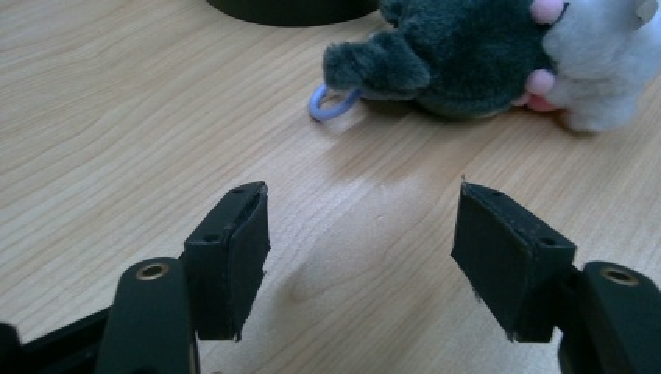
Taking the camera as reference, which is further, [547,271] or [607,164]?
[607,164]

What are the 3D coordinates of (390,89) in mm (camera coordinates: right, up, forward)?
(23, 37, 128)

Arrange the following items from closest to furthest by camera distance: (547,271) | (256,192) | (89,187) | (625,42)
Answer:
(547,271)
(256,192)
(625,42)
(89,187)

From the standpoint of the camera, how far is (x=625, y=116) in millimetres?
138

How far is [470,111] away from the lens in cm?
13.9

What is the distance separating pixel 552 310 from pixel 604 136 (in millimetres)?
122

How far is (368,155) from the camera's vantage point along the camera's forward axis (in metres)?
0.146

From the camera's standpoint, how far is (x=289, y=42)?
0.190 meters

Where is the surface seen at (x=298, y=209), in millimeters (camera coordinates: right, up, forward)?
(-12, -9, 132)

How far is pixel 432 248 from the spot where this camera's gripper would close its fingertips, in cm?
3.2

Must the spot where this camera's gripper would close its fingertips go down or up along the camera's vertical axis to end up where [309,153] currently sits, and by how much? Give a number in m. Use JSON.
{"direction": "up", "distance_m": 0.022}

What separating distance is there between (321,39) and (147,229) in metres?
0.134

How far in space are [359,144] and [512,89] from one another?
6.4 cm

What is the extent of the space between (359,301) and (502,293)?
49 mm

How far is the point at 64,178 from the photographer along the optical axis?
140 millimetres

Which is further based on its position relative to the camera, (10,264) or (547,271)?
(10,264)

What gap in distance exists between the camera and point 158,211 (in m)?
0.132

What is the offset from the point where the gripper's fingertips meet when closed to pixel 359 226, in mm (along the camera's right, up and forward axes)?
(1, -7, 14)

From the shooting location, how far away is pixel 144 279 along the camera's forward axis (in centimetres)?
6.3

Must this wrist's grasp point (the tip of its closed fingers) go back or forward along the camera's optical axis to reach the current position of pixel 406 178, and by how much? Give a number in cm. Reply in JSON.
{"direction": "forward", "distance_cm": 2.5}

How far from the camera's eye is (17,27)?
0.655ft

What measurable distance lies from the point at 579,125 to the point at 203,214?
162 mm

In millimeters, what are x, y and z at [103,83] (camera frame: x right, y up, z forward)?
(-117, 54, 173)

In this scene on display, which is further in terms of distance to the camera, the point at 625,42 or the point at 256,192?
the point at 625,42

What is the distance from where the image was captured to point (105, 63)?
0.182 metres

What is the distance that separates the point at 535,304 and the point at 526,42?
0.332ft

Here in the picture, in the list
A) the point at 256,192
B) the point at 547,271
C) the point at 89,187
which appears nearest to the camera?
the point at 547,271
